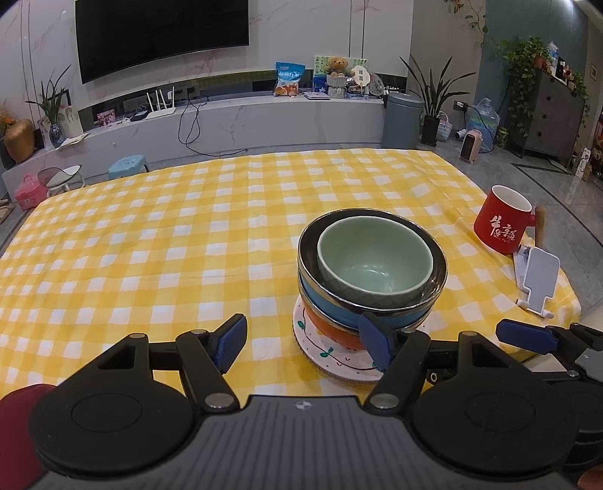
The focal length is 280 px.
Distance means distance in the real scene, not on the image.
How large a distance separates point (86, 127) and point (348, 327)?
8.006 ft

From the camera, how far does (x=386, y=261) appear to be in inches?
10.45

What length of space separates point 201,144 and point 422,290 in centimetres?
183.1

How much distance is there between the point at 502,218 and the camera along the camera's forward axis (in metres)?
0.370

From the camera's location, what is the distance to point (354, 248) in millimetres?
268

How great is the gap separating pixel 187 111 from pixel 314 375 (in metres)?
1.810

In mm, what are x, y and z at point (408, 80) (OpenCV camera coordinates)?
(844, -1374, 1840)

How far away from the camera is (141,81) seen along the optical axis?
1.492 metres

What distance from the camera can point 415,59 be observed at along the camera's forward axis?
1.702 metres

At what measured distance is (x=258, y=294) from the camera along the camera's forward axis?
349 millimetres

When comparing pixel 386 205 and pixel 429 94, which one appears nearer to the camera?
pixel 386 205

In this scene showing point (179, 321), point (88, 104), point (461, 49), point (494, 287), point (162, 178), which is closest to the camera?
point (179, 321)

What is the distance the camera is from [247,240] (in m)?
0.428

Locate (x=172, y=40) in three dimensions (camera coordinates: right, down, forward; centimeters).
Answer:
(-85.4, -138.3, 129.5)

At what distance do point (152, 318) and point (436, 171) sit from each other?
0.686 meters

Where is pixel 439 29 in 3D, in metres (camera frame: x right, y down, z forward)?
(1.099, -1.792, 1.525)

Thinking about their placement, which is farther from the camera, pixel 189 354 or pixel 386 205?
pixel 386 205

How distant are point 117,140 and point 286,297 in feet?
6.168

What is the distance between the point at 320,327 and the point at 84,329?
32.0 centimetres

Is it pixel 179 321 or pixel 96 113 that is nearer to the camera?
pixel 179 321

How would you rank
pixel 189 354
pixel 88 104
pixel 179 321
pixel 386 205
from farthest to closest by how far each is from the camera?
pixel 88 104, pixel 386 205, pixel 179 321, pixel 189 354

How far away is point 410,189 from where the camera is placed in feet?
1.794

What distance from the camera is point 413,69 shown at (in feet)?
5.748
